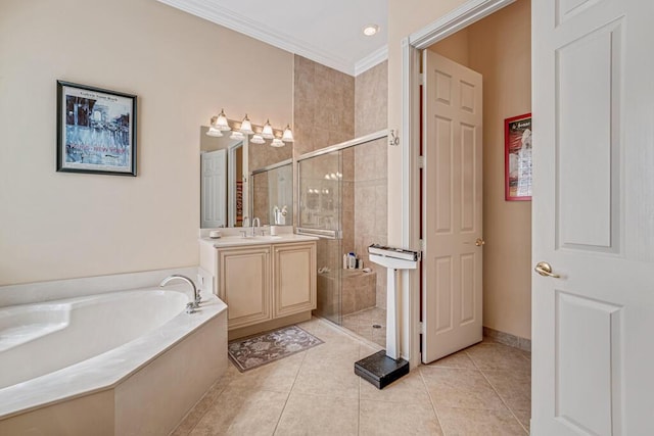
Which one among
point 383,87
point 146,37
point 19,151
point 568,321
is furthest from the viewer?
point 383,87

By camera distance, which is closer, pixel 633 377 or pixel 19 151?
pixel 633 377

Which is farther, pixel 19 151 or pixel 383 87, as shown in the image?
pixel 383 87

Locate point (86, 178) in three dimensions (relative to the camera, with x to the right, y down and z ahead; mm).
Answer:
(-2003, -332, 2363)

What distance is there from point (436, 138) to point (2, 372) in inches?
126

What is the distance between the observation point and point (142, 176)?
260 cm

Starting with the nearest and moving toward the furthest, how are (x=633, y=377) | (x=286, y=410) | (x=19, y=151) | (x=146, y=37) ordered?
(x=633, y=377)
(x=286, y=410)
(x=19, y=151)
(x=146, y=37)

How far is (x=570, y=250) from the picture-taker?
1221mm

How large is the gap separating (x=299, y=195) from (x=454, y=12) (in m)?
2.34

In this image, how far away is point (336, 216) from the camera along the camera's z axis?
327 centimetres

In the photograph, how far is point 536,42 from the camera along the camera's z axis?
1350mm

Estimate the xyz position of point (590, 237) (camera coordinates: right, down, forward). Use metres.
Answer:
(1.07, 0.08, 1.15)

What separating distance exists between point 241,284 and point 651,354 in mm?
2492

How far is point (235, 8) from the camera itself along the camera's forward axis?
9.51 feet

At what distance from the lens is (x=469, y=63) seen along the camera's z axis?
2.79 meters

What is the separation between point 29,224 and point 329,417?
8.52 feet

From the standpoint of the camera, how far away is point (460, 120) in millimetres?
2359

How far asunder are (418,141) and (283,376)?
2.01 m

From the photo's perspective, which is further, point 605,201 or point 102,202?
point 102,202

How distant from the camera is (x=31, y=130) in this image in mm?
2160

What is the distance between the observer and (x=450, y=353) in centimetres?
234

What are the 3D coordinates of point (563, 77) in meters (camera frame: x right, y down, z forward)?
(1.04, -0.62, 1.25)

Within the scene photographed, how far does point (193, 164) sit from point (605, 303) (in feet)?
10.2
